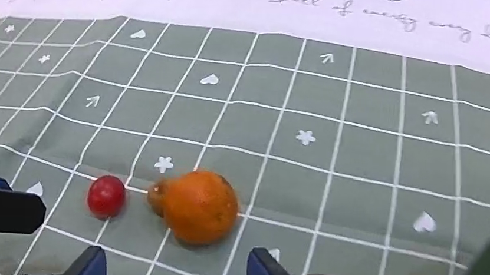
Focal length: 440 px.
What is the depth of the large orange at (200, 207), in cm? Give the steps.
True size ≈ 4.7 cm
Edge pixels: (176, 178), (224, 236)
Size in pixels = √((224 - 176)² + (236 - 178)²) = 75 px
Distance from the camera = focal length × true size / size in pixels = 440 × 4.7 / 75 = 27.6 cm
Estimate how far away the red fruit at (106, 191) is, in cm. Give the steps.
True size ≈ 2.9 cm
Edge pixels: (106, 175), (106, 217)
Size in pixels = 217 - 175 = 42 px
Distance from the camera = focal length × true size / size in pixels = 440 × 2.9 / 42 = 30.4 cm
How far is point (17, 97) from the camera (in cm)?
41.4
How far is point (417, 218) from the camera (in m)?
0.259
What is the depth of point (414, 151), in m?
0.291
